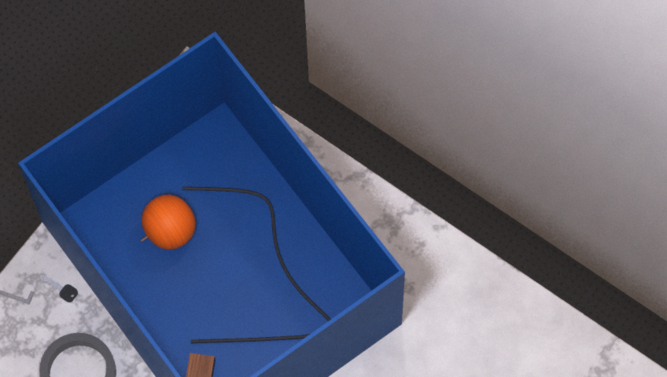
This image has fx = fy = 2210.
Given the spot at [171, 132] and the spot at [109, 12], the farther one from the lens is the spot at [109, 12].
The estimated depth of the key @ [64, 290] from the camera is 2.91 m.
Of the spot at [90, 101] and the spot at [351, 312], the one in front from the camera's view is the spot at [351, 312].
